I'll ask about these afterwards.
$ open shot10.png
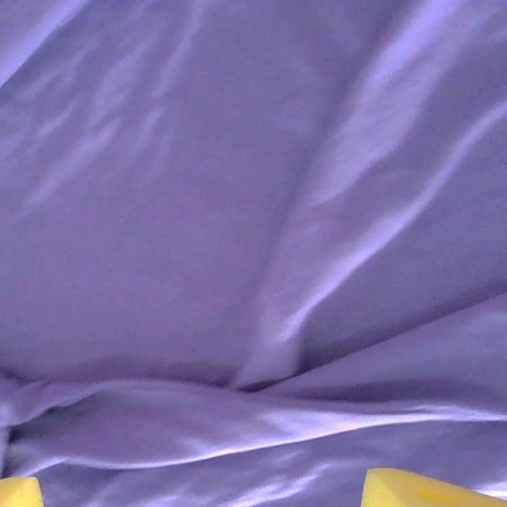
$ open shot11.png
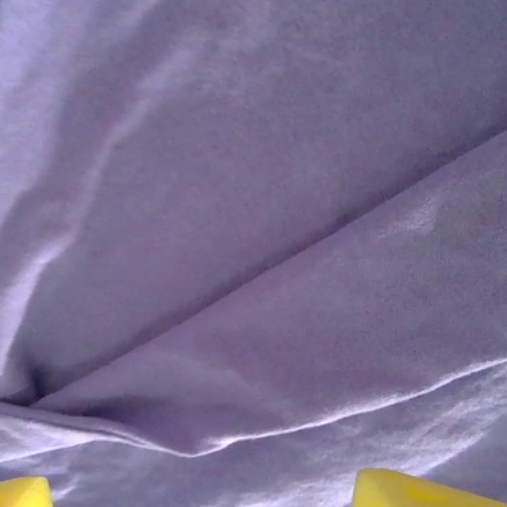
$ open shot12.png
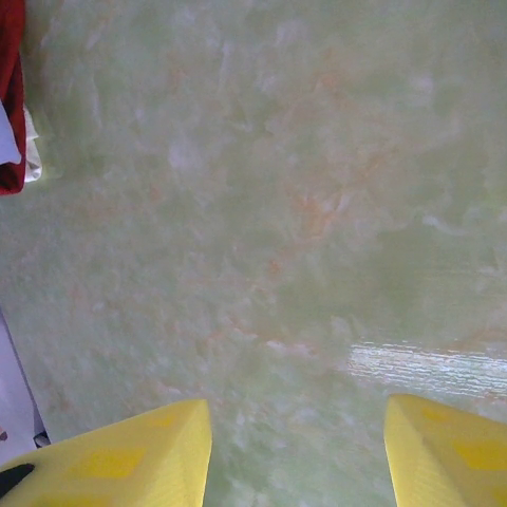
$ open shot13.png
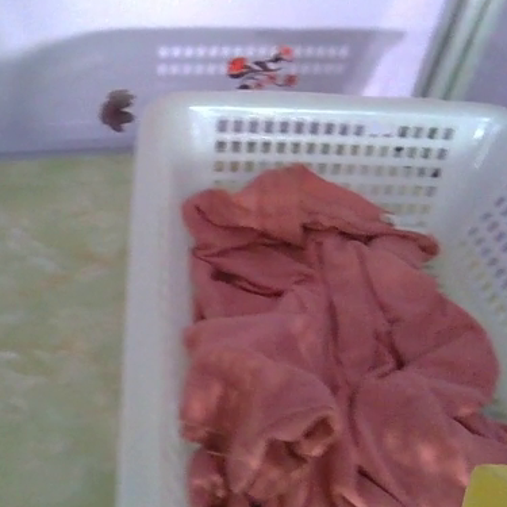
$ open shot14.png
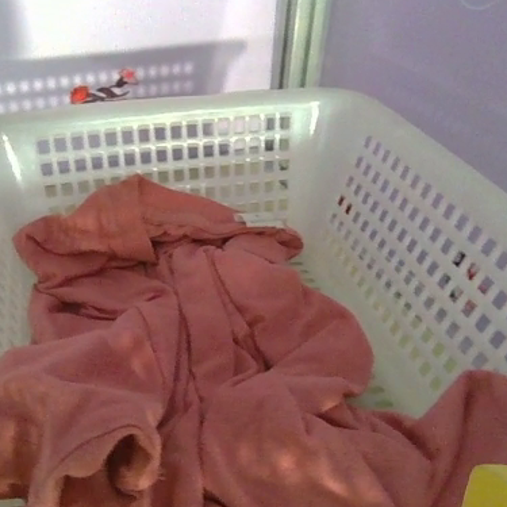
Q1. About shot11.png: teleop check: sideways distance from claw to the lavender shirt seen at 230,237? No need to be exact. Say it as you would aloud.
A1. right: one centimetre

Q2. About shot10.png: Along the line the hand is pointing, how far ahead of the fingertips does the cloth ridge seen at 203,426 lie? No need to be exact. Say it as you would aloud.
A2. twelve centimetres

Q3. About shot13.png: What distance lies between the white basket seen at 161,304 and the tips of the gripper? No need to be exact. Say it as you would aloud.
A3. fourteen centimetres

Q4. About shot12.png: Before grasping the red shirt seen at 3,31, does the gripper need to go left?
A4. yes

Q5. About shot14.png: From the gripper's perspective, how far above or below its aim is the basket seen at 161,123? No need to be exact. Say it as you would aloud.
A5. up: three centimetres

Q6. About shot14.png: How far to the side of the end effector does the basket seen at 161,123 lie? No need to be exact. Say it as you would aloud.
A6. left: two centimetres

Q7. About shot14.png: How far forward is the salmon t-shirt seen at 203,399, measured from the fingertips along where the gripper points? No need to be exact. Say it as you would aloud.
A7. thirteen centimetres

